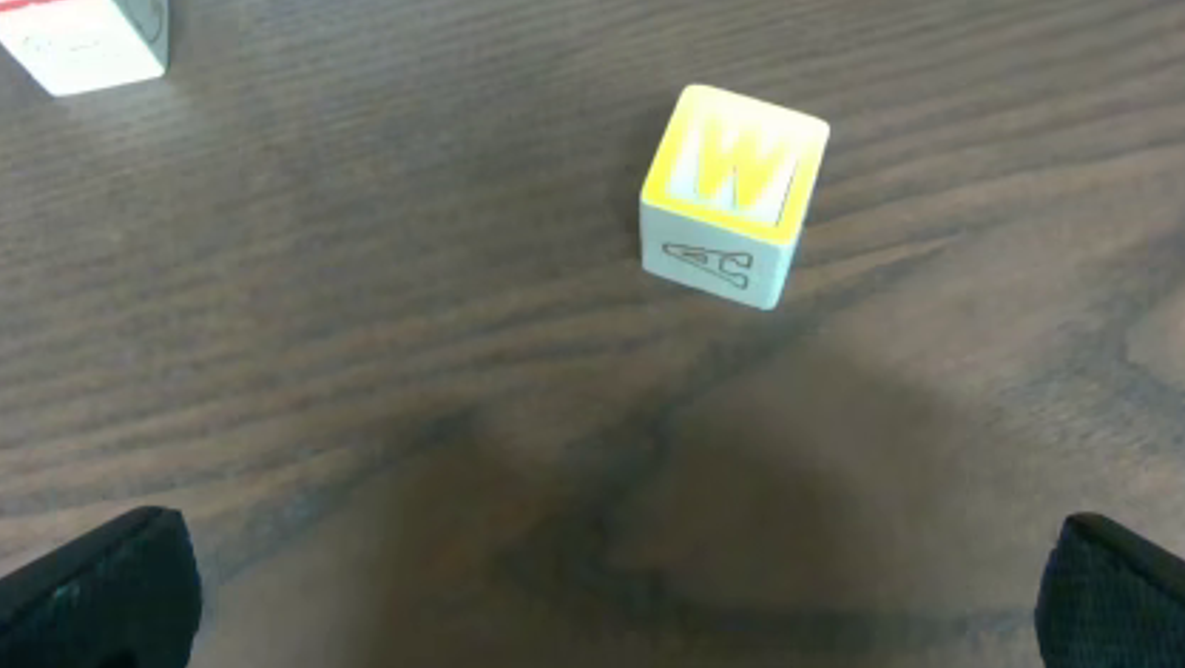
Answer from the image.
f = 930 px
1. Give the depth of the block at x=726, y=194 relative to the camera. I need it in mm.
173 mm
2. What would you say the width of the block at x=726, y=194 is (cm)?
3.0 cm
